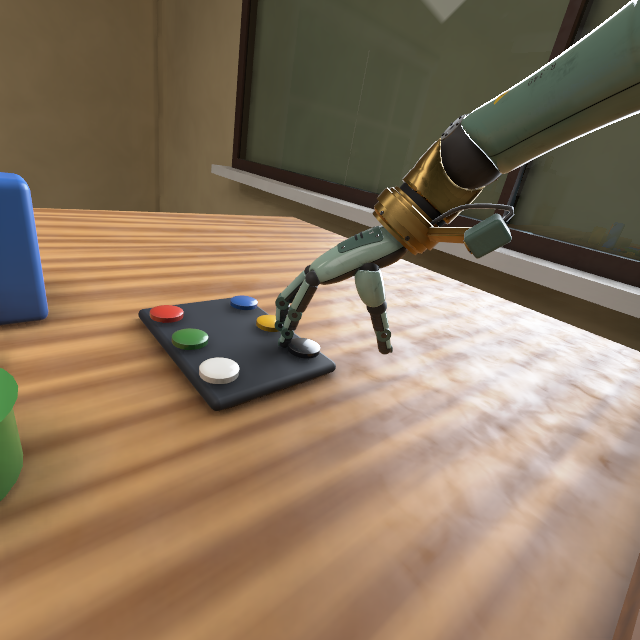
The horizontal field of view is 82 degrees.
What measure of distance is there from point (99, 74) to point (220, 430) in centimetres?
364.2

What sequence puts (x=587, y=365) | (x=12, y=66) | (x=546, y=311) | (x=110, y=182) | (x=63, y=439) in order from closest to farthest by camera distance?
(x=63, y=439)
(x=587, y=365)
(x=546, y=311)
(x=12, y=66)
(x=110, y=182)

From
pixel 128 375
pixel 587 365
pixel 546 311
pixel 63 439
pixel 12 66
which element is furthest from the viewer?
pixel 12 66

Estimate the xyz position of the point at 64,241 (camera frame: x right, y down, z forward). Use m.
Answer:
(-0.401, -0.123, 0.571)

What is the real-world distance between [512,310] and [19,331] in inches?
27.01

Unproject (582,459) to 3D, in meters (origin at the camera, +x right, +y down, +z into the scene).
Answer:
(0.217, 0.115, 0.301)

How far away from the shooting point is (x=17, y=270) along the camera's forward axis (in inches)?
12.59

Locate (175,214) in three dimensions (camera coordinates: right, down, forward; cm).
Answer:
(-35.0, -25.5, 88.1)

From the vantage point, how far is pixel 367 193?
1529mm

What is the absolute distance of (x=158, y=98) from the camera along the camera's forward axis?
3.143m

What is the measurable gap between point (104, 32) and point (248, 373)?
3.651 m

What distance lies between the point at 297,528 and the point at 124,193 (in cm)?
375.6

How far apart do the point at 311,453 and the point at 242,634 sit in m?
0.112

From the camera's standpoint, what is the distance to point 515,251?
3.711 ft

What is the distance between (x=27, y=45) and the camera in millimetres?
2524

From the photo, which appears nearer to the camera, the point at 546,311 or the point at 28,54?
the point at 546,311

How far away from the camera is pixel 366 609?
0.173 metres

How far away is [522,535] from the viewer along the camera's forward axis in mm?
225

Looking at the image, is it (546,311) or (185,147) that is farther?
(185,147)

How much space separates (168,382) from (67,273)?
0.911 ft

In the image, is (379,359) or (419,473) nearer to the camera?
(419,473)

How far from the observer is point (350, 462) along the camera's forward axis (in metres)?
0.255

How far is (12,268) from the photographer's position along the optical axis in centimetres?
31.7
